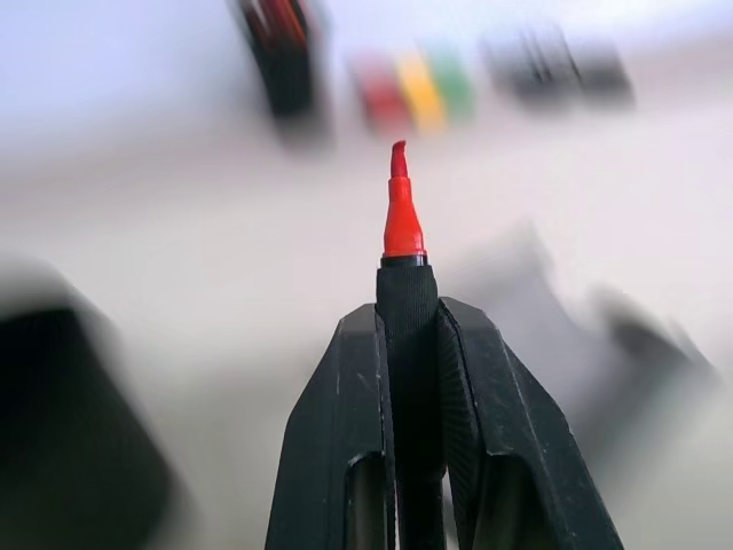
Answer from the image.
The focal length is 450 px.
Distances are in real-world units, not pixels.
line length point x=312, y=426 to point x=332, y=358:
13 mm.
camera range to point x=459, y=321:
80 mm.
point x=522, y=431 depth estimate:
60 mm.
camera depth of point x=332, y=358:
74 mm.
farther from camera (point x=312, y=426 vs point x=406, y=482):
Point x=406, y=482.
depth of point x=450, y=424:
72 mm.
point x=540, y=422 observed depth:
63 mm.
